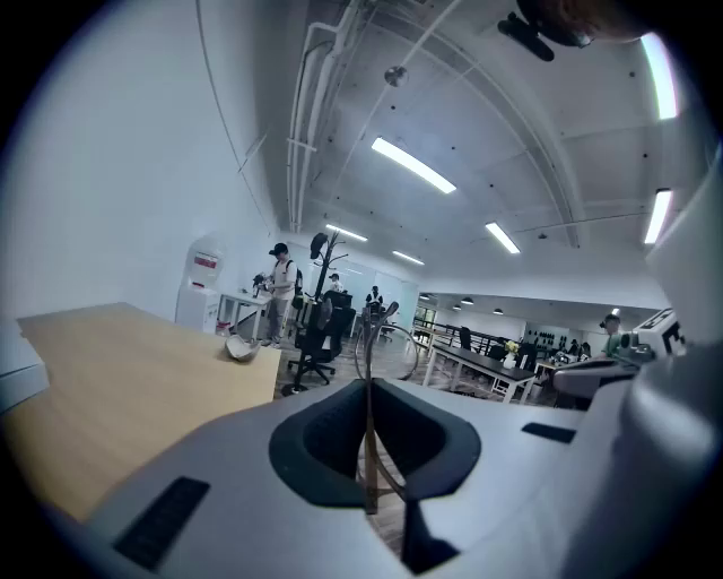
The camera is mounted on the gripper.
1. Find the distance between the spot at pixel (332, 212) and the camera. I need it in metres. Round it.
5.10 metres
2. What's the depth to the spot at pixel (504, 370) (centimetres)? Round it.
138 centimetres
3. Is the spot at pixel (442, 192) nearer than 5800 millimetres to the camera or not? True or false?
true
